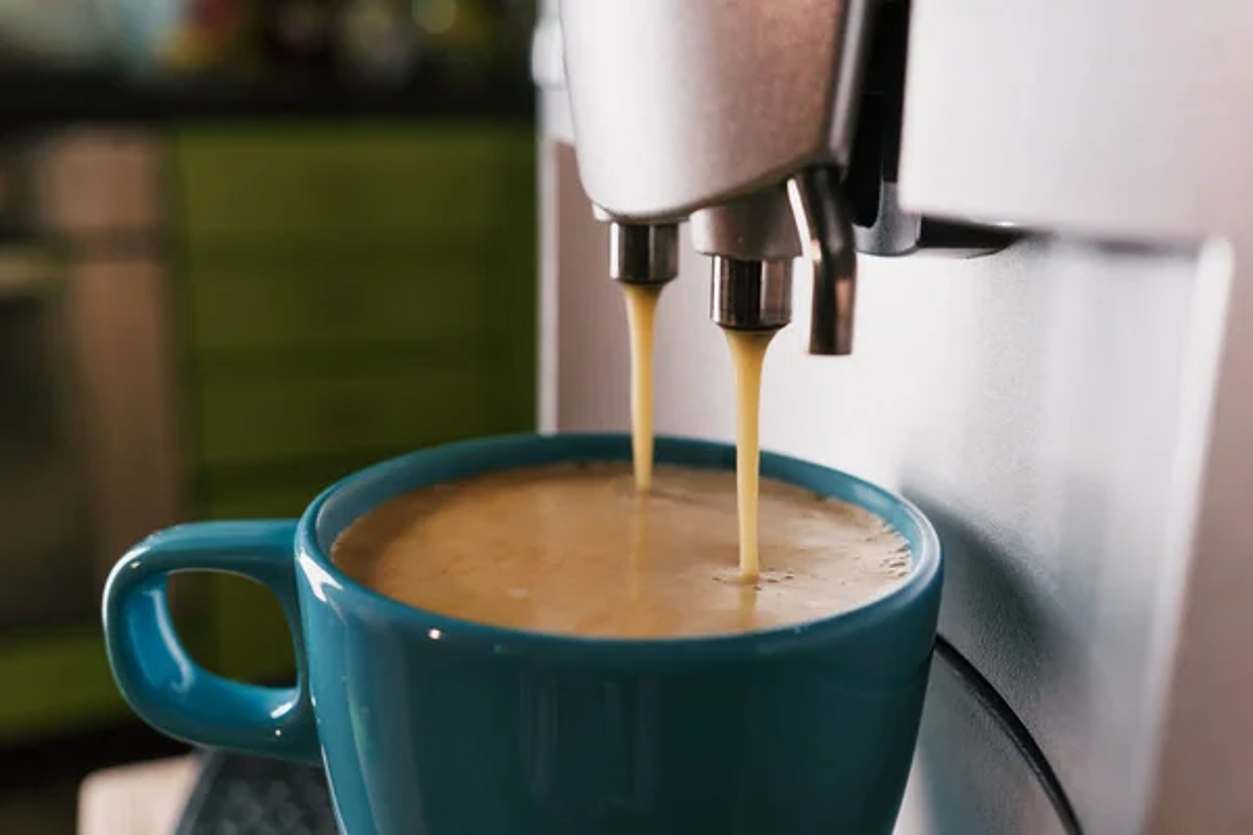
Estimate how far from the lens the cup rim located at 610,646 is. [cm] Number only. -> 28.2
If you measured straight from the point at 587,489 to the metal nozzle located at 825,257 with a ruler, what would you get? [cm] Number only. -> 11.3
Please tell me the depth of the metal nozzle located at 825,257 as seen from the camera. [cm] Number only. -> 28.5
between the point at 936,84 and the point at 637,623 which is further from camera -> point at 637,623
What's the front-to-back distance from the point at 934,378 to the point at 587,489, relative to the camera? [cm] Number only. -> 5.6
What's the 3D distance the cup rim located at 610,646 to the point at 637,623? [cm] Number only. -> 3.8
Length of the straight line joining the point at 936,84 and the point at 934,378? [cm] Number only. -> 6.7
